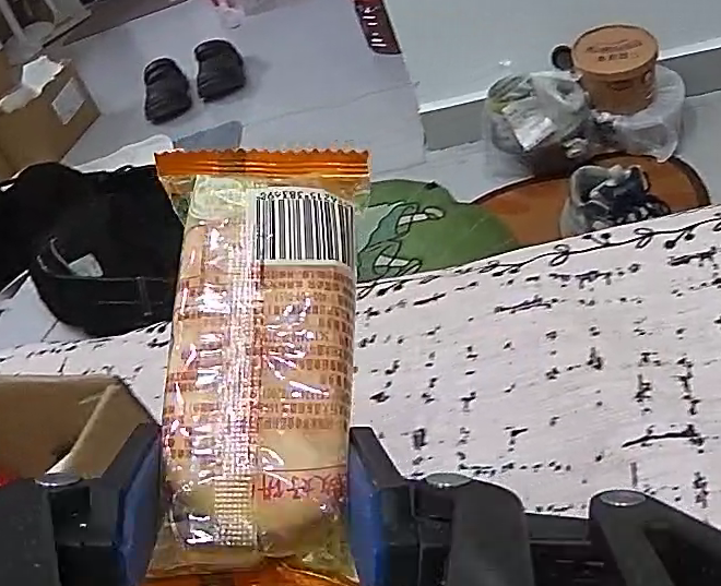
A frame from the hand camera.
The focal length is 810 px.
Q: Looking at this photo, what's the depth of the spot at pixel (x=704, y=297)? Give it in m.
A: Close to 0.330 metres.
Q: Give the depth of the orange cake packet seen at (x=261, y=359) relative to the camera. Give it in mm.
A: I'd estimate 134 millimetres.
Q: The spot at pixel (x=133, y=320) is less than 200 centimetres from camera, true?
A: yes
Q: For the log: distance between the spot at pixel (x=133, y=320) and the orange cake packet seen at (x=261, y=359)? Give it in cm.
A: That's roughly 94.6 centimetres.
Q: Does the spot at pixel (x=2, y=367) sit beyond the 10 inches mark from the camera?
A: yes
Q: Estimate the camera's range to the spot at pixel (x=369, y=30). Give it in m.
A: The spot at pixel (x=369, y=30) sits about 1.682 metres away.
